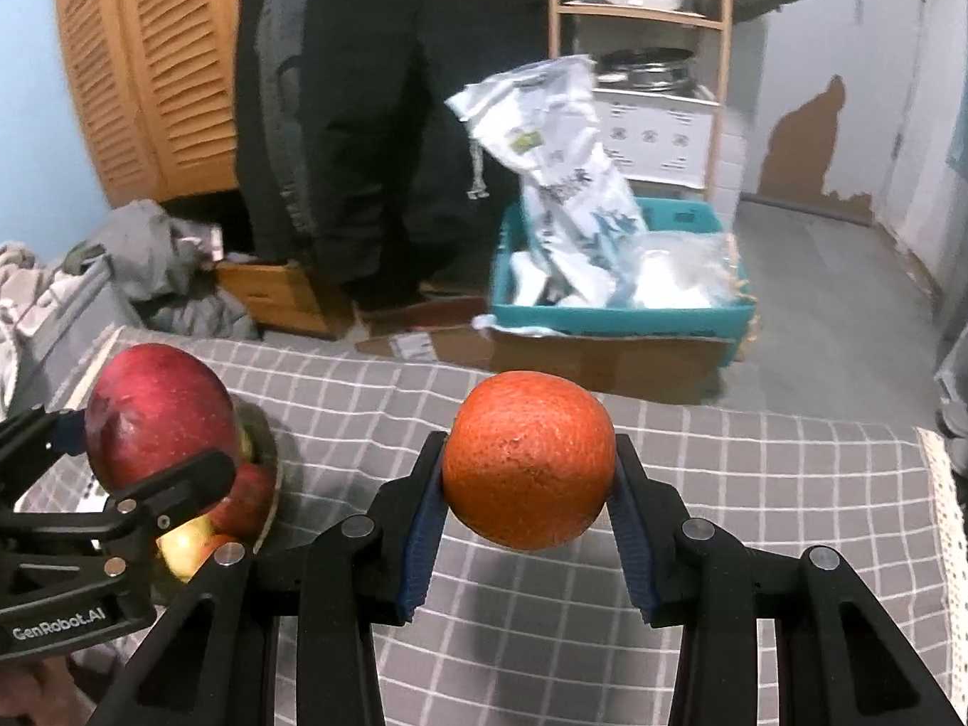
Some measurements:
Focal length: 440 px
How wide is the orange where the fingers would close on it? (in centimeters) Return JSON.
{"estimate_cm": 3.9}
For the orange and the grey checked cloth, which is farther from the camera? Return JSON.
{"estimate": "grey checked cloth"}
